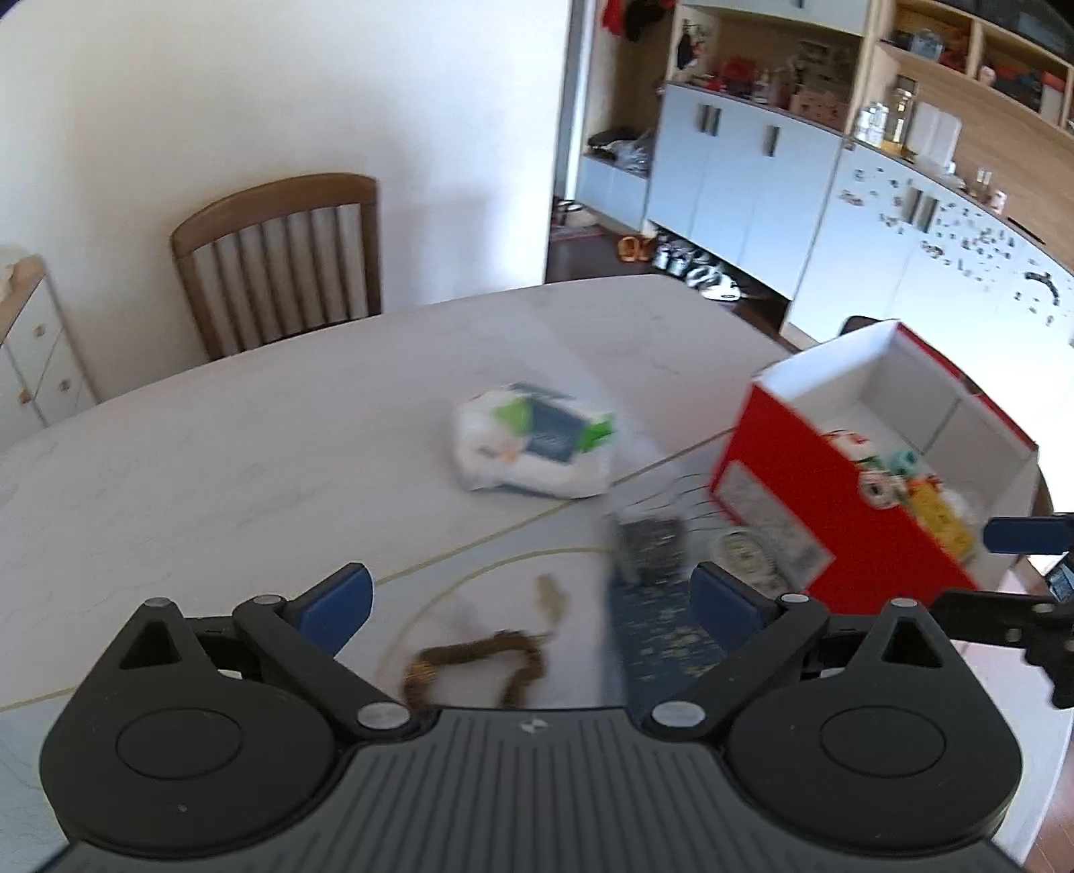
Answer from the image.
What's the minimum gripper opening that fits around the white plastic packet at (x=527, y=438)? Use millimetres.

Approximately 72 millimetres.

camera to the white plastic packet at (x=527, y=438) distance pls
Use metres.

Approximately 0.342 metres.

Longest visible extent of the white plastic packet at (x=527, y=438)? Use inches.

Approximately 4.3 inches.

